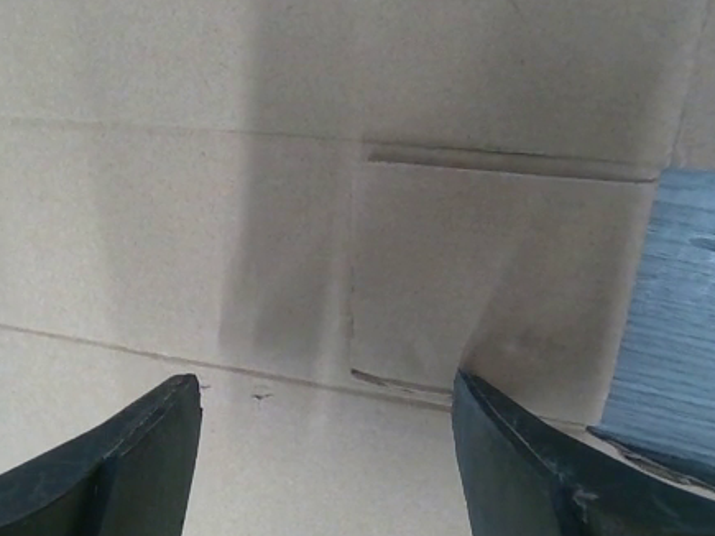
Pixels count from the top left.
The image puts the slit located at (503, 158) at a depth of 5.1 in.
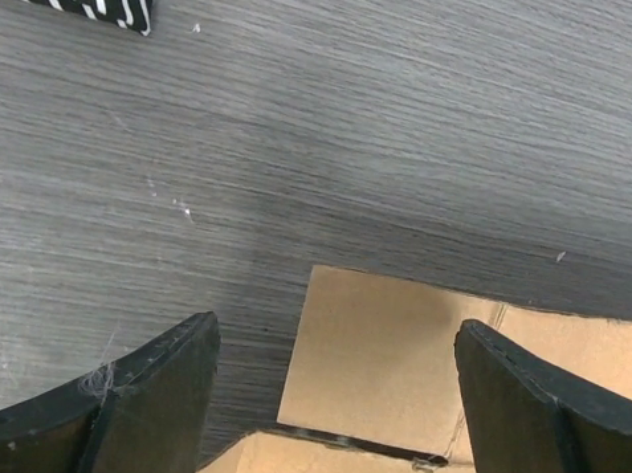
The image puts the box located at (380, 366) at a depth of 6.1 in.
